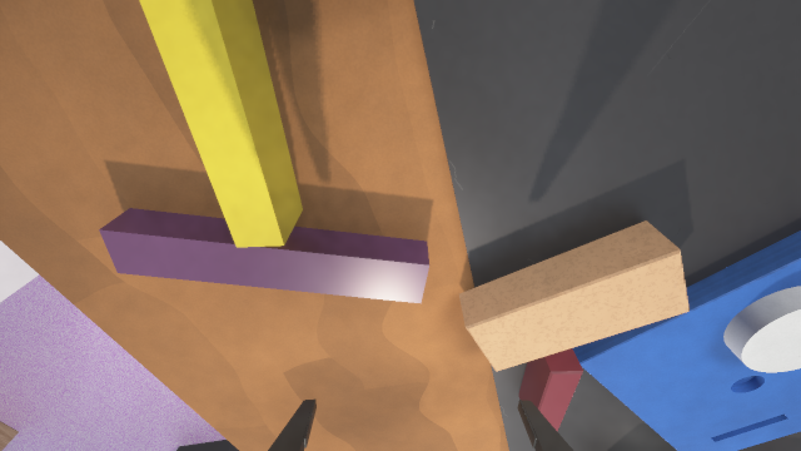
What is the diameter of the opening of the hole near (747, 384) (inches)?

0.6

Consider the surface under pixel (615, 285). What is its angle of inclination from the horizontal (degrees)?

0

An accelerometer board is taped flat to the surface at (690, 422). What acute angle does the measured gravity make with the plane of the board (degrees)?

90

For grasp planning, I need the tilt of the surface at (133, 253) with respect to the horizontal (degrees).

0

